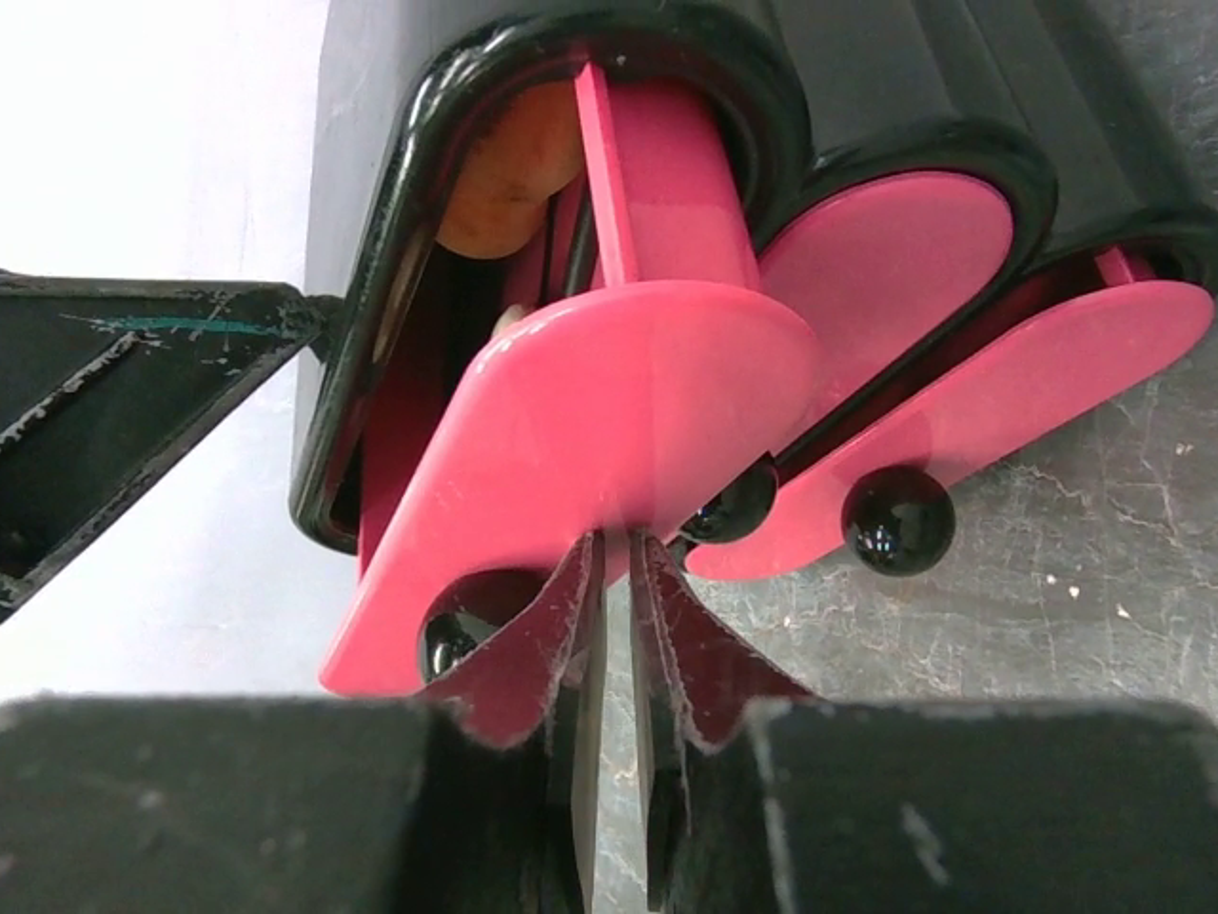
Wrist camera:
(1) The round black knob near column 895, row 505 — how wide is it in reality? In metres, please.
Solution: 0.029 metres
